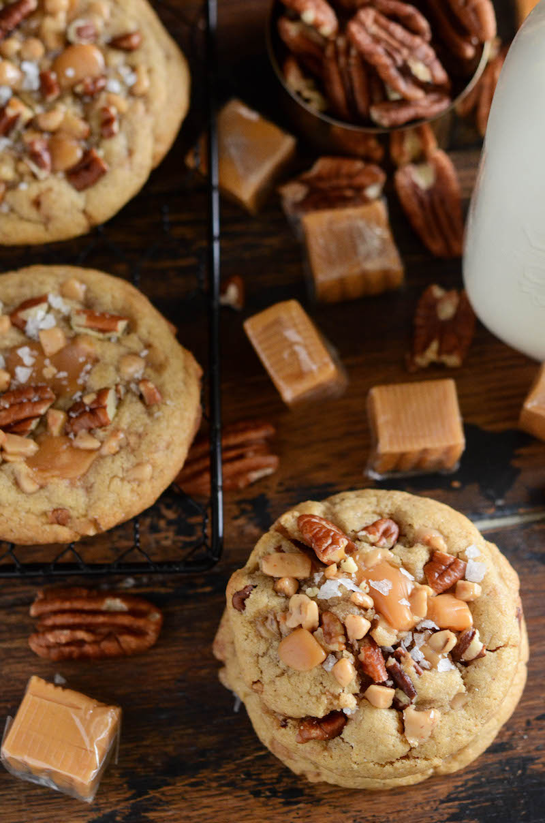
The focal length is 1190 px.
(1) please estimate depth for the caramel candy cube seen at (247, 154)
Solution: 318mm.
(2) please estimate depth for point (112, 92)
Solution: 296mm.
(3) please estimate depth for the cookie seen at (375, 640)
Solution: 262mm.
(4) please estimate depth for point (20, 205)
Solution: 294mm.
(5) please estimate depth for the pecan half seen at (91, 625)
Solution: 296mm.
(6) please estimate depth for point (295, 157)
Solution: 330mm.
